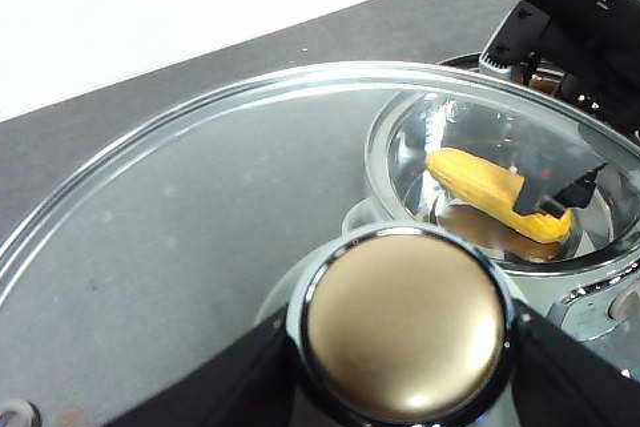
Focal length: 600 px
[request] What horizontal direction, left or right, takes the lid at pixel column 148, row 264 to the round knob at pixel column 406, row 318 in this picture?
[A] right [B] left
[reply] A
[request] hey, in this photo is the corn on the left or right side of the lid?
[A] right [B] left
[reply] A
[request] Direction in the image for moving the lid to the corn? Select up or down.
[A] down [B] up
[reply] B
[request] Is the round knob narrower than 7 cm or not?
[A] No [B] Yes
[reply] B
